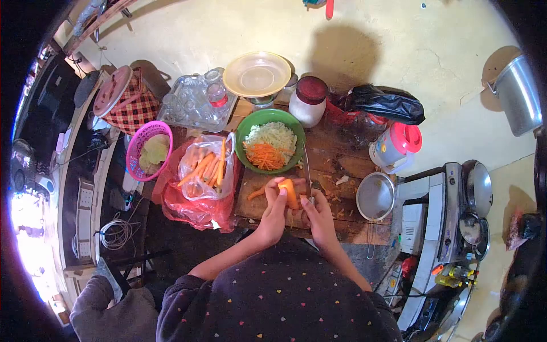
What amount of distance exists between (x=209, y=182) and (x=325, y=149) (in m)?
0.452

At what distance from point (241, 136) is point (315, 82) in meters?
0.326

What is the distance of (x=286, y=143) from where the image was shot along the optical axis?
0.627 m

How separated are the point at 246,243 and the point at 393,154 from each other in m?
0.567

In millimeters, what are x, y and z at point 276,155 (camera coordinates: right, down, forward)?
(-15, -57, 594)

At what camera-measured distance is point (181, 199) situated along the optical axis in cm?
60.7

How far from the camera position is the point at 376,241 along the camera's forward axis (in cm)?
60.8

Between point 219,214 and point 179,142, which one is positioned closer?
point 219,214

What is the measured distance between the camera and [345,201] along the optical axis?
2.059 ft

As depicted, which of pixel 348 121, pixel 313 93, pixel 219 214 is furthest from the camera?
pixel 348 121

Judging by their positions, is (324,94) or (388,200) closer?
(324,94)

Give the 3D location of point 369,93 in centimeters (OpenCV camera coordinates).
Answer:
(31.0, -27.4, 50.8)

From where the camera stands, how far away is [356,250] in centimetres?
124.2

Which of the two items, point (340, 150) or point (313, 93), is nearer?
point (313, 93)

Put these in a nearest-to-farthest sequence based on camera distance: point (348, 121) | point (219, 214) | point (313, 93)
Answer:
point (313, 93) → point (219, 214) → point (348, 121)

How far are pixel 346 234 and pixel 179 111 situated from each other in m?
0.854

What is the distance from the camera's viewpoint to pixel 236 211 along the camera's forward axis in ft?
1.932

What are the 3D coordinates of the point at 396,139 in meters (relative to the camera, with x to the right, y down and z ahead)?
(0.372, -0.104, 0.468)

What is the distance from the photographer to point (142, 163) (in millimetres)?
558

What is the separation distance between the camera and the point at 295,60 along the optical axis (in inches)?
21.76

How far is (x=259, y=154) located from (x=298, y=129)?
0.547ft

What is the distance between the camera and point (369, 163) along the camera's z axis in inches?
25.35

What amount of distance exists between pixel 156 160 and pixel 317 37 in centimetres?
71.0
